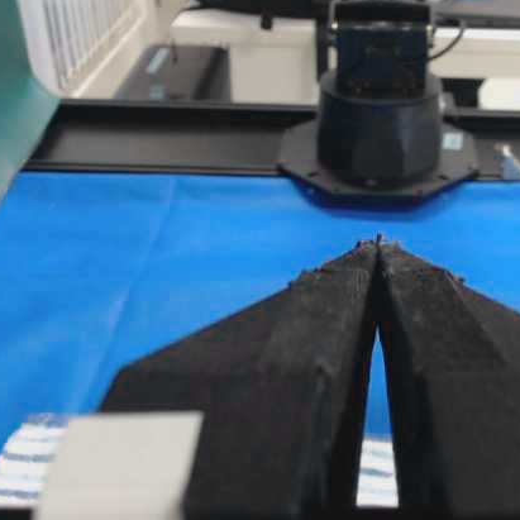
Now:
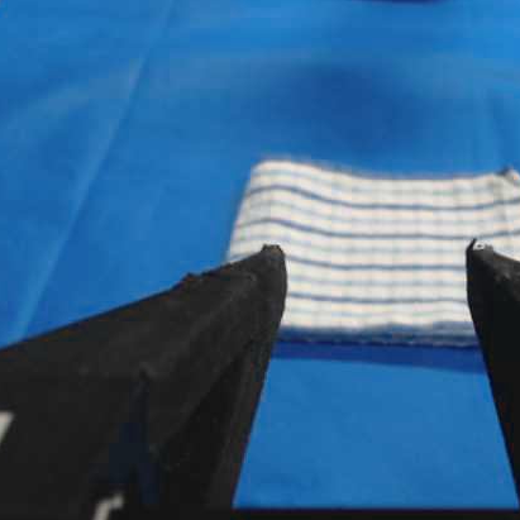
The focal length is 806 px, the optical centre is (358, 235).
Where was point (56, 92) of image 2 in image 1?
[37, 327]
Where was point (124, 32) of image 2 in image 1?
[110, 258]
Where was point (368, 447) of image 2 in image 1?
out of view
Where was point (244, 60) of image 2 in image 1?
[230, 287]
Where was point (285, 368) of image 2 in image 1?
out of view
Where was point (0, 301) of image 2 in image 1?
out of view
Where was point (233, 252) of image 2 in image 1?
hidden
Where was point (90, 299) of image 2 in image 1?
out of view
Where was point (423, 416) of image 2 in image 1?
out of view
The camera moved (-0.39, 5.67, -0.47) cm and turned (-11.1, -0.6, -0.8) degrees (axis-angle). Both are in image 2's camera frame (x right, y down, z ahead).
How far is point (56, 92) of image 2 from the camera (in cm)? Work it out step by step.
Match in image 1: (37, 327)
Lens distortion: small
With the camera's turn undone = (37, 327) rotated by (11.1, 0.6, 0.8) degrees = (47, 166)
Disparity in y = 166 − 92 = 74 px
Pixels from centre = 166 − 235 = -69 px
Depth = (focal length × move down − pixels from centre × move ahead) ÷ disparity = (806 × 5.67 − (-69) × (-0.47)) ÷ 74 = (4570.02 − 32.43) ÷ 74 = 4537.59 ÷ 74 = 61.3 cm
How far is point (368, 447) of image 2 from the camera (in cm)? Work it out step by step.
Match in image 1: out of view, so can't triangulate
Depth by eye ≈ 38.6 cm
